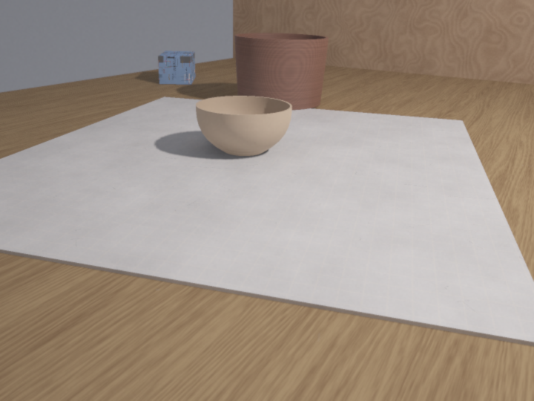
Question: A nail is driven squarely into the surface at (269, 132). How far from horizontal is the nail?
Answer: ~16 deg

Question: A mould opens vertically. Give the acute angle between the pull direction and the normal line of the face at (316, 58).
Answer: ~87 deg

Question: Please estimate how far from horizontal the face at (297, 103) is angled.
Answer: ~86 deg

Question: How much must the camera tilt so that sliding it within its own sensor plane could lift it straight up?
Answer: ~22 deg

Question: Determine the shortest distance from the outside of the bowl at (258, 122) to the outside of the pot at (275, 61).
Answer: ~15.4 cm

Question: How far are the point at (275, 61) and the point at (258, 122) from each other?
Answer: ~24.5 cm

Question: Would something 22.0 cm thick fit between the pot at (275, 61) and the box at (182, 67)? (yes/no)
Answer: no

